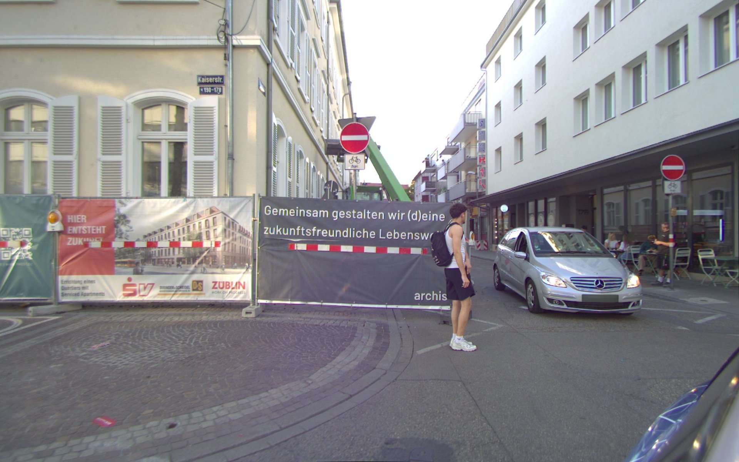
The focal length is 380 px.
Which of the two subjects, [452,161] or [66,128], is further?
[452,161]

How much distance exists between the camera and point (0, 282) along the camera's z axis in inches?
264

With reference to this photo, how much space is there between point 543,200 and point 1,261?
23.3 m

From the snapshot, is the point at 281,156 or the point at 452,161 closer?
the point at 281,156

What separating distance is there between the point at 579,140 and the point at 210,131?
15.8 meters

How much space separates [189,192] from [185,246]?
1152 millimetres

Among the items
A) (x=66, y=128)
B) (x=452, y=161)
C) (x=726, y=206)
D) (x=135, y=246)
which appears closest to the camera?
(x=135, y=246)

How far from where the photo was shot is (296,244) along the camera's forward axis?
21.6 feet

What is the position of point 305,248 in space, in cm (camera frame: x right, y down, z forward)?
(-101, 37, 656)

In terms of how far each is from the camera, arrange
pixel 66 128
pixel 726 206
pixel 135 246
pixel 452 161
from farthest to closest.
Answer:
1. pixel 452 161
2. pixel 726 206
3. pixel 66 128
4. pixel 135 246

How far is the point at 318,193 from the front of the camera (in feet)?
51.5

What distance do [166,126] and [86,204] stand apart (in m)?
1.97

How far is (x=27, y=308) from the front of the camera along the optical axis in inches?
275

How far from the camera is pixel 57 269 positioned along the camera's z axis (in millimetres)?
6715

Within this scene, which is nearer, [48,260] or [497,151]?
[48,260]

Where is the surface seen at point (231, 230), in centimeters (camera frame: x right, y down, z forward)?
(-233, 7, 668)

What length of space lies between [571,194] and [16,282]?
20370 mm

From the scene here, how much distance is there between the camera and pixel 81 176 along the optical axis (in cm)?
731

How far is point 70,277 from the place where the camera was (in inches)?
263

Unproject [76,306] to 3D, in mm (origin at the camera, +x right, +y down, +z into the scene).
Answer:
(-5152, 1380, 6844)

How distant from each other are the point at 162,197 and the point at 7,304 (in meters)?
3.24

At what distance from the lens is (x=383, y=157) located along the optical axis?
40.7ft

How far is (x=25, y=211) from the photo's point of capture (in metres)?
6.70
